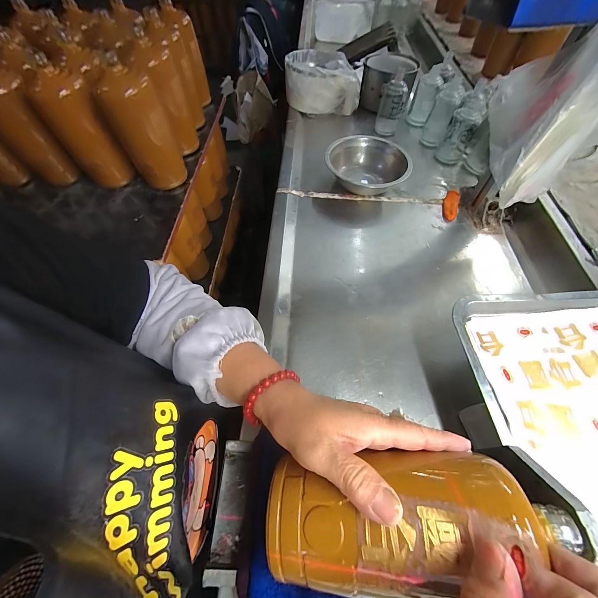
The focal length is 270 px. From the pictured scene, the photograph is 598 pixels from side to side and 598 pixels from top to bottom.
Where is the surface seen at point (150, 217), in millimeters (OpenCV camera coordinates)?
(-258, -142, 472)

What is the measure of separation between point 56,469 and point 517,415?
368 millimetres

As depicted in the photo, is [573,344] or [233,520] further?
[573,344]

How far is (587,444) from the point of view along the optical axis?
0.847 feet

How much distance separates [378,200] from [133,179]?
0.471m

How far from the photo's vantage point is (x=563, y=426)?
26.4cm

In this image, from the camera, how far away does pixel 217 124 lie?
676 millimetres

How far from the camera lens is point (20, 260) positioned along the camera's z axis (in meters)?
0.172

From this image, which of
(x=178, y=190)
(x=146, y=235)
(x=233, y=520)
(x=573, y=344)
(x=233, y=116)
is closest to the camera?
(x=233, y=520)

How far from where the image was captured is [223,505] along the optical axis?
256 millimetres

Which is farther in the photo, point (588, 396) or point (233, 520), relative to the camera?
point (588, 396)

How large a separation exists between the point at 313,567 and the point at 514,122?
517 mm

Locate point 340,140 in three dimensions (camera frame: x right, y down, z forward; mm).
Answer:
(85, -326, 559)

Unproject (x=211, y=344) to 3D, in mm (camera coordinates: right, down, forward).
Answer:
(-80, 41, 248)

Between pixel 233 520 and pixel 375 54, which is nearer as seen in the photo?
pixel 233 520

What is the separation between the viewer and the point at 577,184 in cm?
52.7

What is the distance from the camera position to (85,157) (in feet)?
1.615

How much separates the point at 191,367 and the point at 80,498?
9.9 cm

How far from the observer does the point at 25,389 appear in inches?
5.77

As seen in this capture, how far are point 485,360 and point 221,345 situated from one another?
275 mm

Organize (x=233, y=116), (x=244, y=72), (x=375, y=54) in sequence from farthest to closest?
(x=233, y=116) > (x=244, y=72) > (x=375, y=54)

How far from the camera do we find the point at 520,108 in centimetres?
34.9

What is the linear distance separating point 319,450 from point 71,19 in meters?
0.943
